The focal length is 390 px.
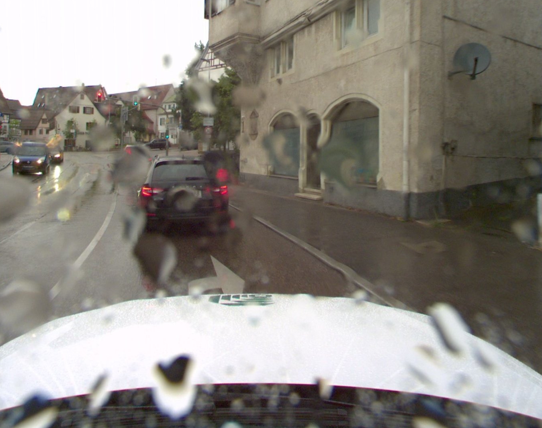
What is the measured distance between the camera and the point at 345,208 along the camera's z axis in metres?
9.92

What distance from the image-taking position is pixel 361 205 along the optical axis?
386 inches

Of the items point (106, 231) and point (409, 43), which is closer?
point (106, 231)

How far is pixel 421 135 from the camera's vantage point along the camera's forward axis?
26.8ft

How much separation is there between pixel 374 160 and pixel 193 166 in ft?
16.7

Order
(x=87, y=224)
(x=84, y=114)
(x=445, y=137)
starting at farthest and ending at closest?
1. (x=84, y=114)
2. (x=445, y=137)
3. (x=87, y=224)

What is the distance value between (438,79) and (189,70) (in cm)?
6379

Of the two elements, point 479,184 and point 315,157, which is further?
point 315,157

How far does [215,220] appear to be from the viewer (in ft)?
22.7

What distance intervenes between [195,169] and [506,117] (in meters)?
8.09

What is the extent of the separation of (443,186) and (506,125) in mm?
3013

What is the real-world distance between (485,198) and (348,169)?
3.21 meters

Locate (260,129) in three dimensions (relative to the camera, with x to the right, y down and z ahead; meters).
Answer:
(-0.45, -3.25, 14.91)

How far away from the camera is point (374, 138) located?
29.7 feet

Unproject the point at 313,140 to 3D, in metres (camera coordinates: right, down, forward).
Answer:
(1.30, -2.31, 12.23)

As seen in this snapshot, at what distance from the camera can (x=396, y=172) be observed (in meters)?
8.68

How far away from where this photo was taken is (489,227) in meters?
7.91

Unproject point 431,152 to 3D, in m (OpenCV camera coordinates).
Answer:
(3.31, -1.31, 8.38)

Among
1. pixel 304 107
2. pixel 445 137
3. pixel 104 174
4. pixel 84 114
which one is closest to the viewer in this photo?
pixel 445 137

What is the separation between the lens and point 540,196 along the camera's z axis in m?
6.17

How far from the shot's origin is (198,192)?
22.1 feet

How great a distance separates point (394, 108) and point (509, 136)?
3.69 metres
